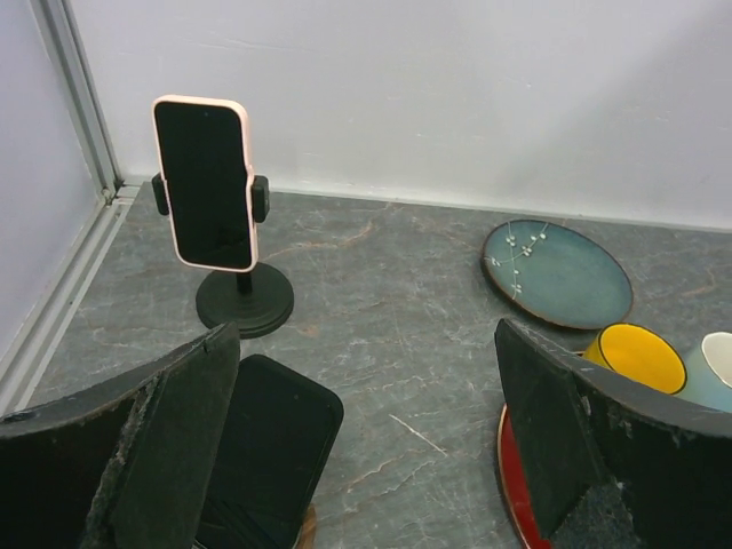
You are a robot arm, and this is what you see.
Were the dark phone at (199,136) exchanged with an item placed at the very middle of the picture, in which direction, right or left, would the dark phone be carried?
Right
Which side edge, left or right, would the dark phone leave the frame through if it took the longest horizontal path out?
Right
